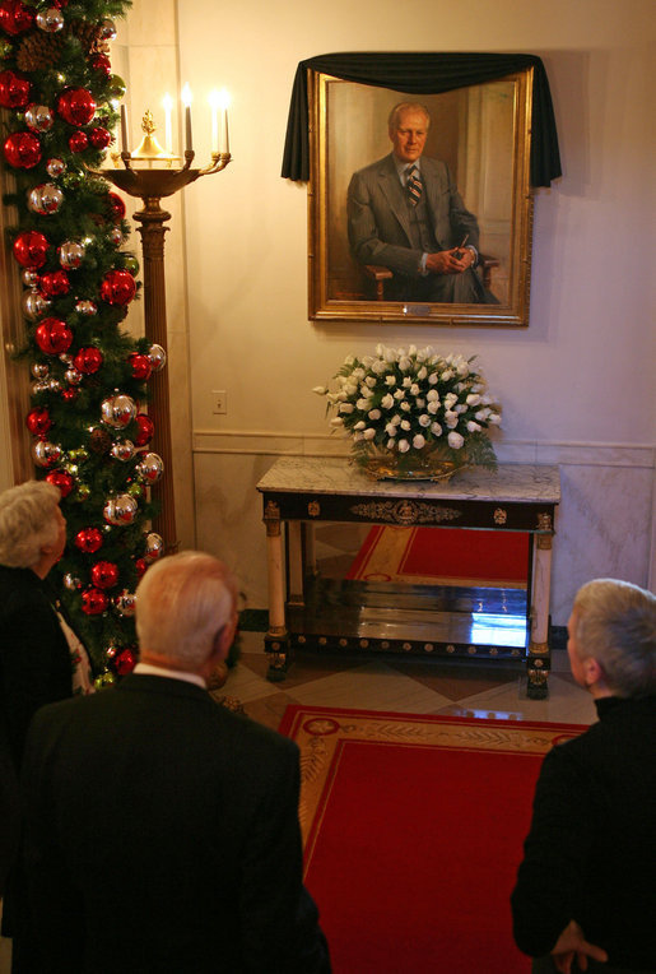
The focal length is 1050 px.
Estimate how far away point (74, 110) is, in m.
3.94
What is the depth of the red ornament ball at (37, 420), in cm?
422.3
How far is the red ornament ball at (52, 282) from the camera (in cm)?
405.9
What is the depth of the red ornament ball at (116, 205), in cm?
434.0
